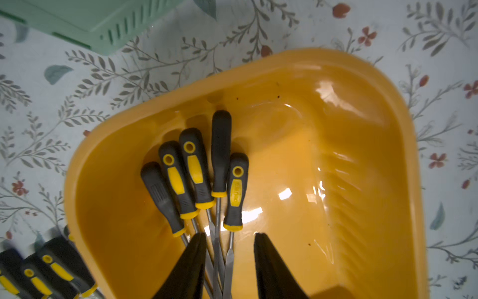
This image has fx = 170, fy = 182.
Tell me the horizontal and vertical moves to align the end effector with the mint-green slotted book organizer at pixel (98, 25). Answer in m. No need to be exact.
About 0.08m left and 0.10m up.
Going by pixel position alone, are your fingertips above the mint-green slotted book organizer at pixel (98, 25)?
No.
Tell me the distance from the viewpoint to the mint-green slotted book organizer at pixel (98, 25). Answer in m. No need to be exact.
0.10m, roughly.
